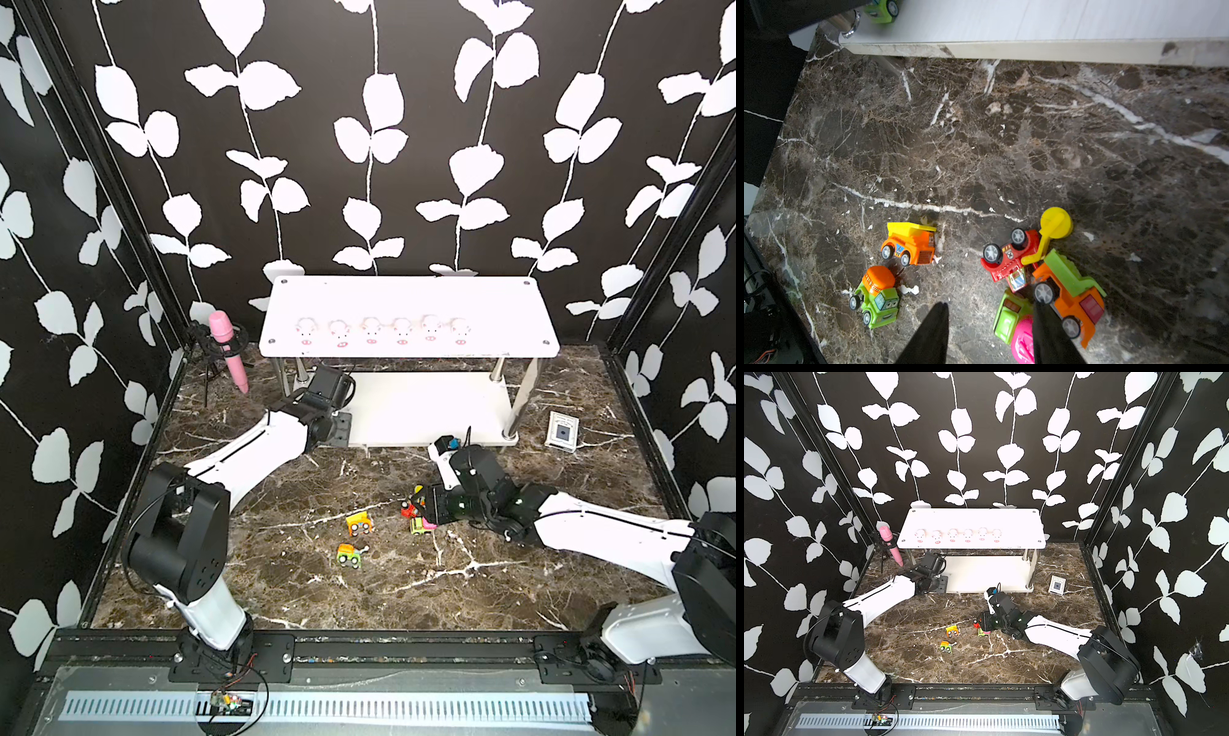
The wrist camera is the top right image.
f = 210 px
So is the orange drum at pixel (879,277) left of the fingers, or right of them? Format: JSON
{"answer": "left"}
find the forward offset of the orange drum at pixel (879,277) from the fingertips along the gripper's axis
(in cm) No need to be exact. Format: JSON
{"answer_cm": 9}
